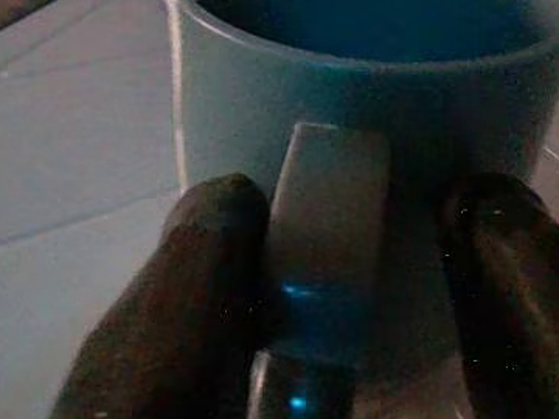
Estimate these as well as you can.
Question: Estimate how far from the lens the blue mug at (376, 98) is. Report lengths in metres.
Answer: Around 0.092 m.

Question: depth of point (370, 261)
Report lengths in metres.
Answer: About 0.076 m from the camera.

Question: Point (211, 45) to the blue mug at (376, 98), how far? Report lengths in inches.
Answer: Roughly 1.1 in in a straight line.

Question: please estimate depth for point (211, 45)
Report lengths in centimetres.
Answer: 9.8 cm.

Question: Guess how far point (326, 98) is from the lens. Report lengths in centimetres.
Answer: About 9.2 cm.

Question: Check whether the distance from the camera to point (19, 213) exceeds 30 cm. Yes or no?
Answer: No.

